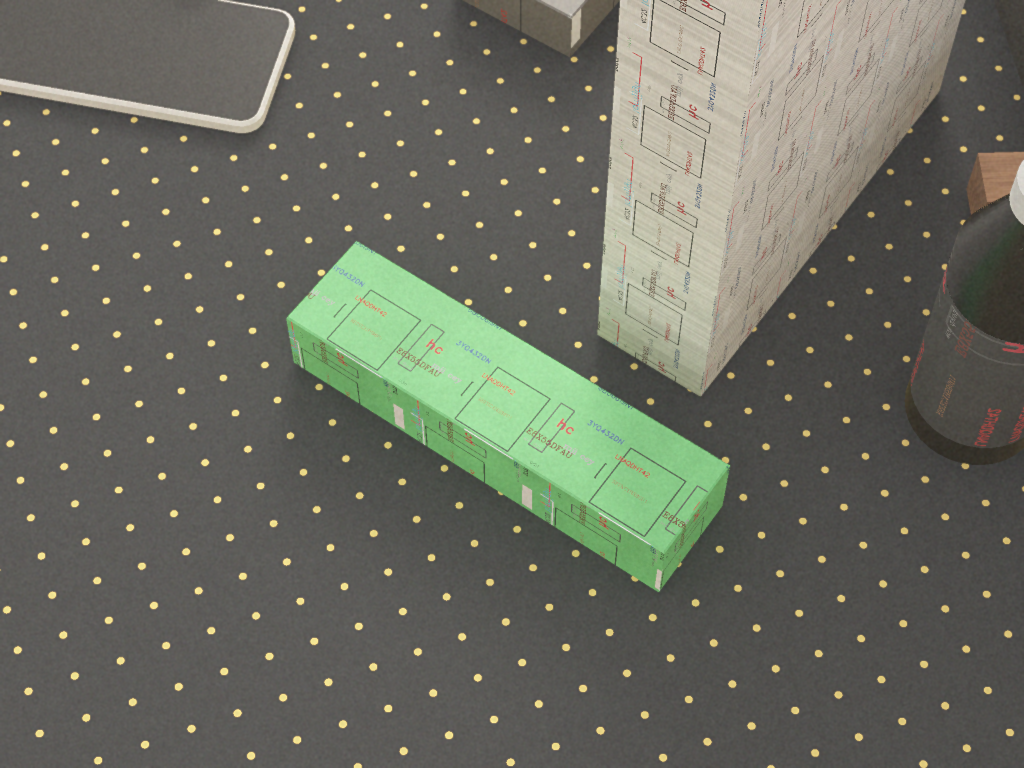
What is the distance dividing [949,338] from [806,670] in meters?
0.143

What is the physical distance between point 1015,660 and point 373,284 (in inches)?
11.96

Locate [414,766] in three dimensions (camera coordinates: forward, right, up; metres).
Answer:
(0.780, -0.038, -0.148)

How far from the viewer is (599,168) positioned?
927mm

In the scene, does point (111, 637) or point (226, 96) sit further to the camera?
point (226, 96)

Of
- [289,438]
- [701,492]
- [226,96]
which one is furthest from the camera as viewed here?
[226,96]

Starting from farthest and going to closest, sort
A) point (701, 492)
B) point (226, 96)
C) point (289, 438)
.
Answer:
point (226, 96)
point (289, 438)
point (701, 492)

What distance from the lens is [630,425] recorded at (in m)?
0.815

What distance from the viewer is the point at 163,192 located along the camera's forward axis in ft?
3.019

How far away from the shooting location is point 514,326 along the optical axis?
0.883 metres

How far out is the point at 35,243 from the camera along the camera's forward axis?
90.6 cm

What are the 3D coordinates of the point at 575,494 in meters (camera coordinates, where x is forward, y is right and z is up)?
(0.799, 0.025, -0.044)

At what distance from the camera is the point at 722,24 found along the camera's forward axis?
2.196 feet

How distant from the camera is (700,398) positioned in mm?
864

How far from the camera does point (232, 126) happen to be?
932 millimetres

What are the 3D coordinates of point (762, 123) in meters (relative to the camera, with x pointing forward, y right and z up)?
(0.722, 0.090, 0.093)

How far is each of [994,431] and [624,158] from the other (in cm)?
19.5

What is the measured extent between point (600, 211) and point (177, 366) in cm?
20.2

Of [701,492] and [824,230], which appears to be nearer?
[701,492]

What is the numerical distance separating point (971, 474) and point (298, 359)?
289mm

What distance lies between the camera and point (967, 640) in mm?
807

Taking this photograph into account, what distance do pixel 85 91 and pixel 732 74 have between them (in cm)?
37.4

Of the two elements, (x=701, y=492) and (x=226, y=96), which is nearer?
(x=701, y=492)
